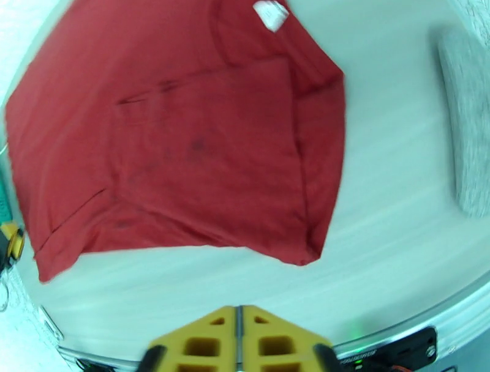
Q1. Before approaching the red cloth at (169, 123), how far must I move horizontally and vertically to be lined up?
A) 7.4 cm to the right / 3.3 cm up
B) 7.4 cm to the left / 3.3 cm up
C) 7.4 cm to the right / 3.3 cm down
D) 7.4 cm to the left / 3.3 cm down
A1. B

Q2. how do i move the hand so it points straight at the white label, left/right and up/down
A) 2.2 cm to the left / 13.8 cm up
B) 2.2 cm to the right / 13.8 cm down
C) 2.2 cm to the right / 13.8 cm up
D) 2.2 cm to the left / 13.8 cm down
A2. C

Q3. How deep is the red cloth relative to the fingertips, in the gripper's pointing direction?
A) 26.2 cm
B) 38.5 cm
C) 12.1 cm
D) 17.8 cm
A3. D

